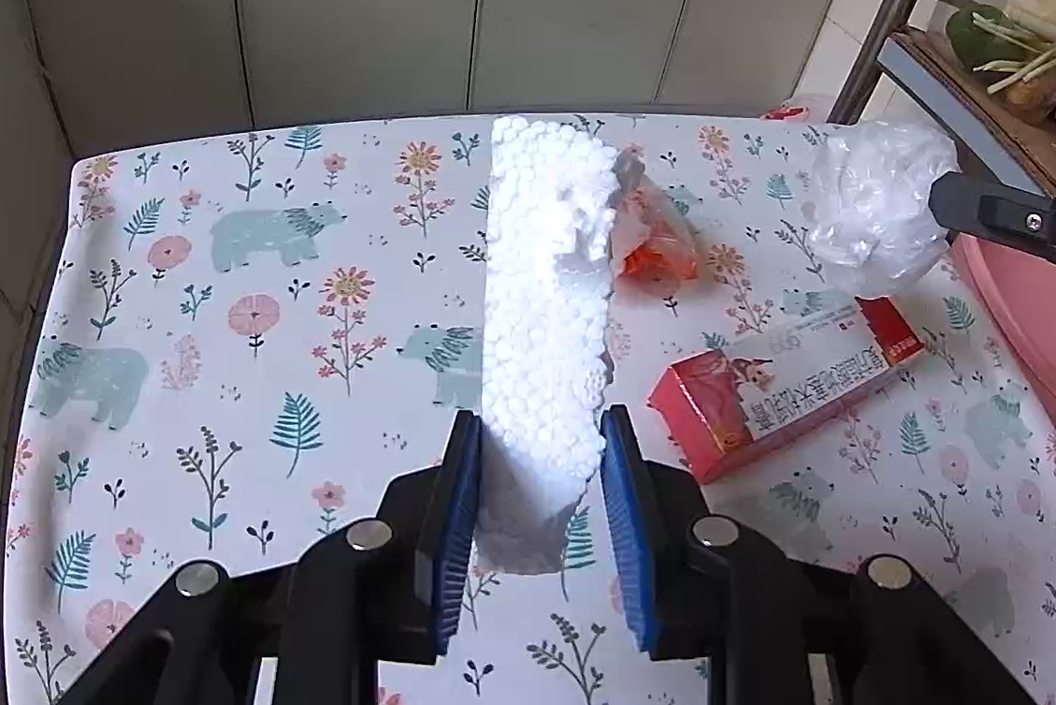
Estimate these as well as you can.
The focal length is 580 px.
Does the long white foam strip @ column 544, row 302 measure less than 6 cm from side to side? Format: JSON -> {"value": true}
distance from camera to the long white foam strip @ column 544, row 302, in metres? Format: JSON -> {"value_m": 0.122}
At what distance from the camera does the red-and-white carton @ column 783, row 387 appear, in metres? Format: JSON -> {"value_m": 0.205}
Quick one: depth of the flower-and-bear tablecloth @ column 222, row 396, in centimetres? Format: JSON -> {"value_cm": 18.9}
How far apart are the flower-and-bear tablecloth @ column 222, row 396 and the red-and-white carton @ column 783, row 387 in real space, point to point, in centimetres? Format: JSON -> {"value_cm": 21.2}
